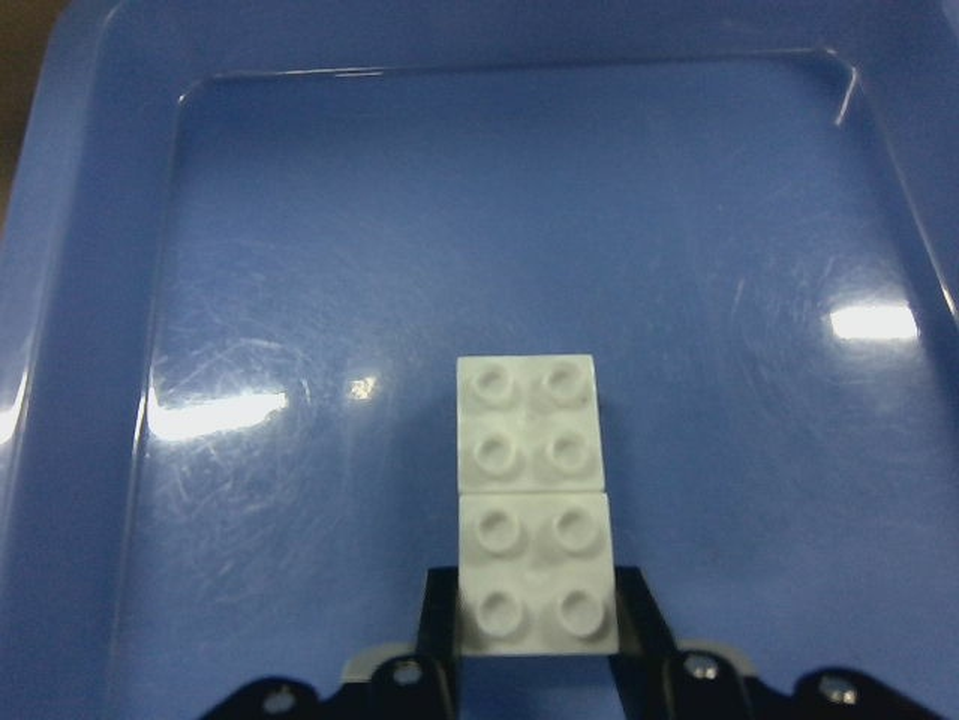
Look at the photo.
* **lens-to-block at [528, 416] distance:** 156 mm
* **the block at [528, 416] width across:** 31 mm
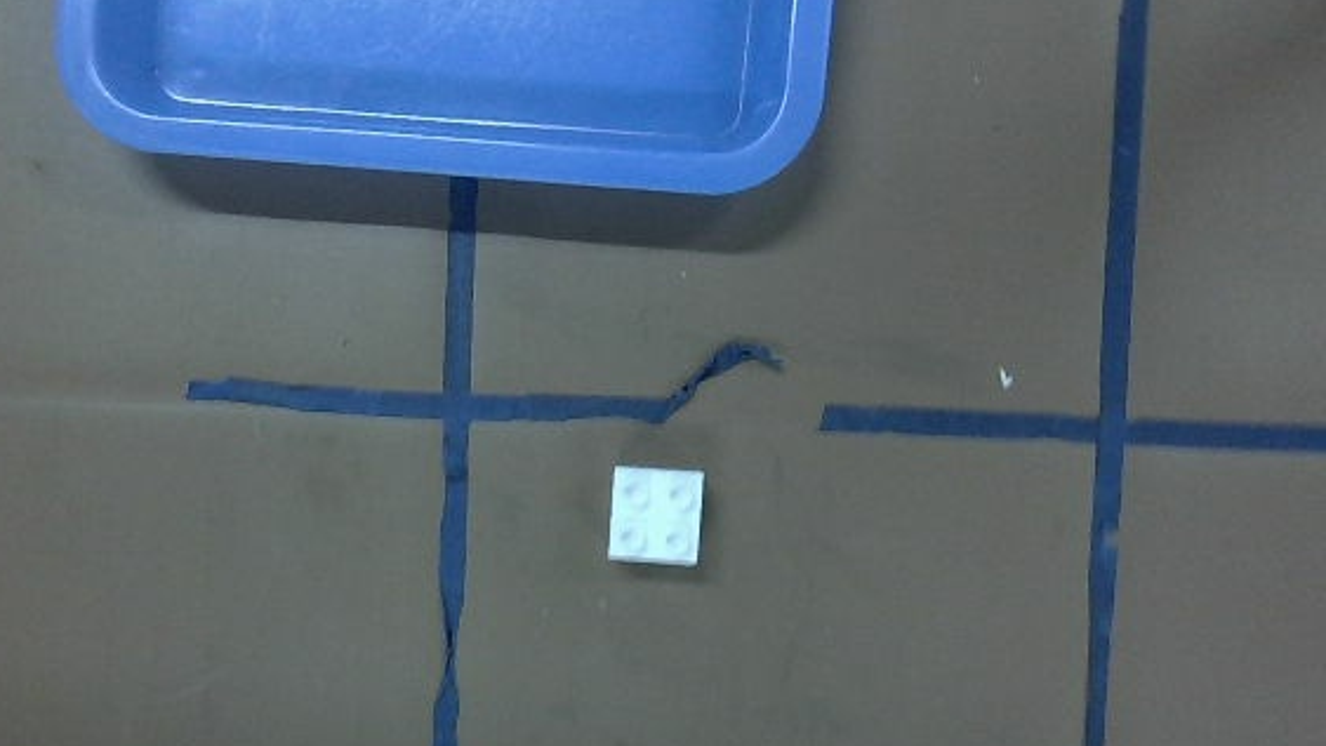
* **lens-to-block distance:** 384 mm
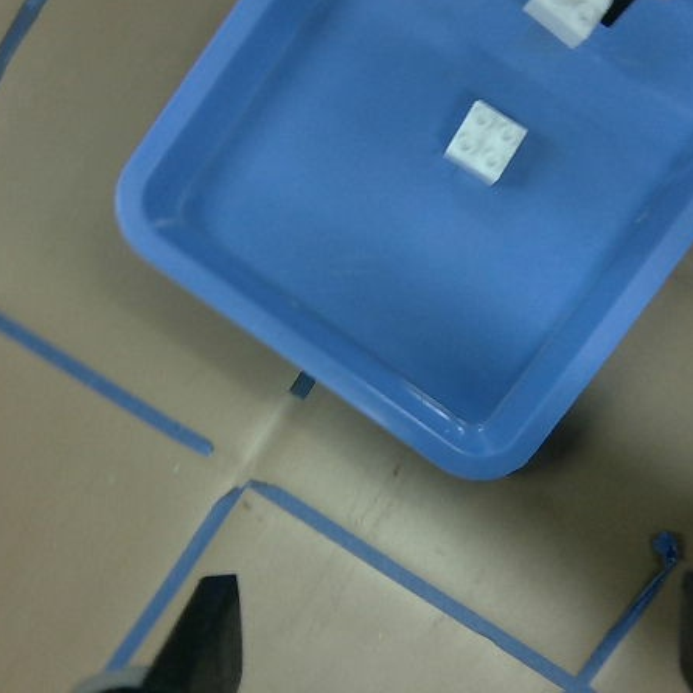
* **lens-to-block at [488, 137] distance:** 388 mm
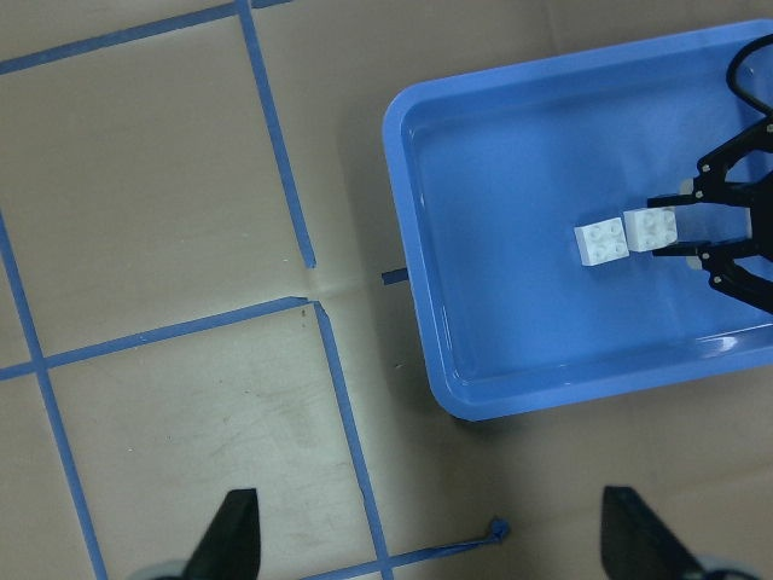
* **lens-to-block at [602, 244] distance:** 444 mm
